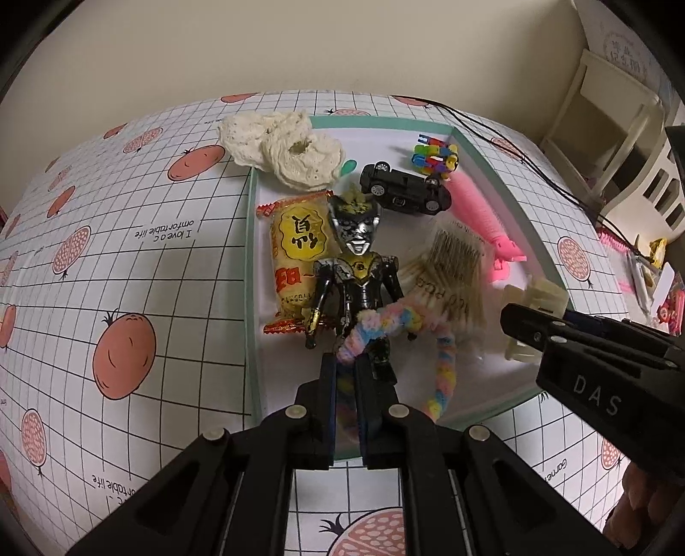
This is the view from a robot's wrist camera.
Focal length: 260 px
What depth would a depth sensor at the camera report for the white grid tablecloth at column 129, row 265? -> Measured from the camera, the white grid tablecloth at column 129, row 265 is 0.171 meters away.
What depth would a depth sensor at the camera report for pixel column 247, row 78? -> Measured from the camera, pixel column 247, row 78 is 0.331 meters away.
What depth would a depth sensor at the camera report for pixel column 393, row 490? -> Measured from the camera, pixel column 393, row 490 is 0.118 meters away.
What depth would a depth sensor at the camera report for pixel column 396, row 145? -> Measured from the camera, pixel column 396, row 145 is 0.260 meters away.
What depth would a depth sensor at the camera report for pixel column 472, row 485? -> Measured from the camera, pixel column 472, row 485 is 0.048 meters away.
What depth would a depth sensor at the camera report for pixel column 284, row 135? -> Measured from the camera, pixel column 284, row 135 is 0.167 meters away.
What depth would a depth sensor at the camera report for pixel column 451, row 261? -> From the lens, pixel column 451, row 261 is about 0.148 meters away.
Could you estimate how far pixel column 152, row 119 is from the camera? -> The camera is separated from pixel column 152, row 119 by 0.304 meters.
